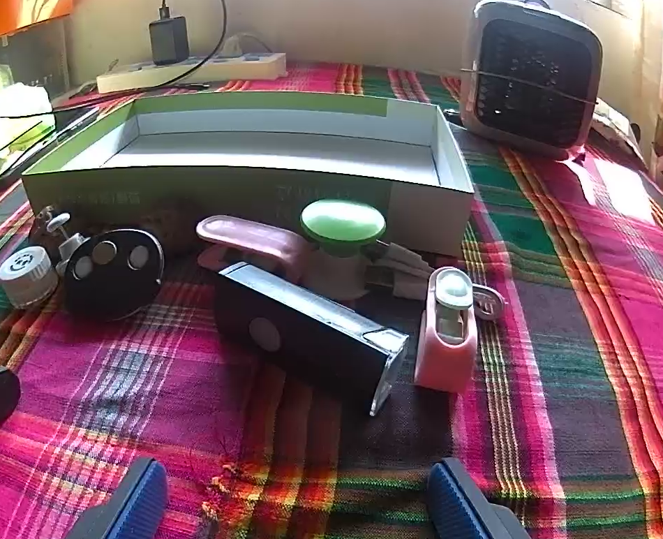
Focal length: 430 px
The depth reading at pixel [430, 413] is 135 mm.
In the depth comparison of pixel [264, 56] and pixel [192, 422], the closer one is pixel [192, 422].
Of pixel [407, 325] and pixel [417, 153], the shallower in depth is pixel [407, 325].
